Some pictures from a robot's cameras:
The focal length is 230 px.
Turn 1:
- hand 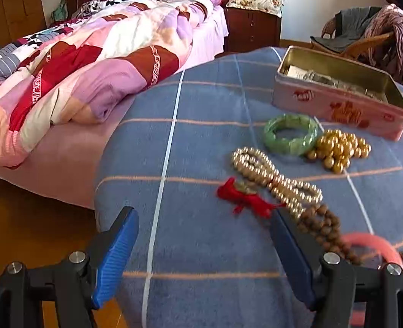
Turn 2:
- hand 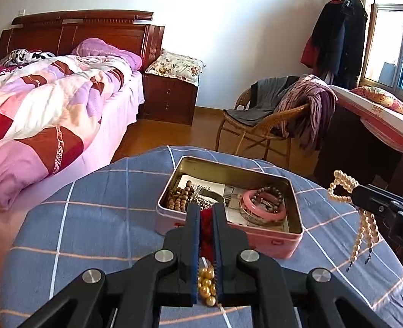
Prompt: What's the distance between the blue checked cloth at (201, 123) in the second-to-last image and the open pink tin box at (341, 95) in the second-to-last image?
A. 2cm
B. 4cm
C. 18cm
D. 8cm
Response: C. 18cm

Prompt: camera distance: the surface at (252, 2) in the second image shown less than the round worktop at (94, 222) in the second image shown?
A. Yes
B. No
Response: B. No

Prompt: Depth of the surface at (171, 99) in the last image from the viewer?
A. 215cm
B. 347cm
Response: A. 215cm

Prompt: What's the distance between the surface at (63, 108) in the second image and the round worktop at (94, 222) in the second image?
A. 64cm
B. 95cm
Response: A. 64cm

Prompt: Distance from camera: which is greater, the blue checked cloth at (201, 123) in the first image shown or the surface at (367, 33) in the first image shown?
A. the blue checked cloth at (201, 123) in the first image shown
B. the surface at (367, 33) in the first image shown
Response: B. the surface at (367, 33) in the first image shown

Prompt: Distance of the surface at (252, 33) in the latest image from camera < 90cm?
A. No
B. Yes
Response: A. No

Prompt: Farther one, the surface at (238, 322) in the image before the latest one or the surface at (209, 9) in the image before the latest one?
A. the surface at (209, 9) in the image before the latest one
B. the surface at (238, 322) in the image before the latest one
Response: A. the surface at (209, 9) in the image before the latest one

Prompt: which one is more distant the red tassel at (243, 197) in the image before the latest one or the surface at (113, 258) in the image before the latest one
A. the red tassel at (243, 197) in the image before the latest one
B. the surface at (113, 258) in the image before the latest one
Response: A. the red tassel at (243, 197) in the image before the latest one

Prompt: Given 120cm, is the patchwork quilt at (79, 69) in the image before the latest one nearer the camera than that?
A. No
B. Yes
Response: B. Yes

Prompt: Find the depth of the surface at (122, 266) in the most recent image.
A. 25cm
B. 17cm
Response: A. 25cm

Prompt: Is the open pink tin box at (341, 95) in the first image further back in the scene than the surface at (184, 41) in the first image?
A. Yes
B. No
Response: B. No

